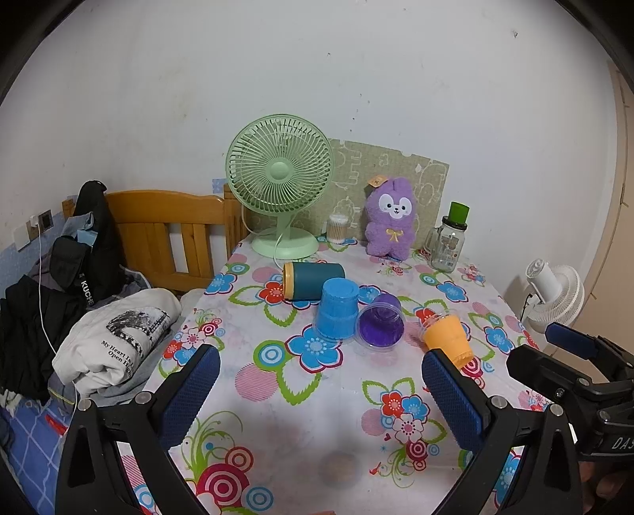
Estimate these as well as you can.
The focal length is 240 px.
From the camera's view, the space between the blue cup at pixel (337, 311) and the orange cup at pixel (441, 331) lies on which side of the orange cup at pixel (441, 331), right or left? left
If the robot shifts sideways to the camera's left, does it go away from or toward the orange cup at pixel (441, 331)? away from
Sliding the green cap at pixel (459, 211) toward the cotton-swab jar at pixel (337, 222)? Push it right or left, as the camera sees it? left
If pixel size alone were used to judge real size, would that method underestimate or overestimate the cotton-swab jar relative to the green fan? underestimate
Which of the purple plush toy or the blue cup at pixel (337, 311) would need the larger backdrop to be photographed in full? the purple plush toy
In standard pixel coordinates, does the green cap at pixel (459, 211) have a larger x-coordinate than the green fan? yes
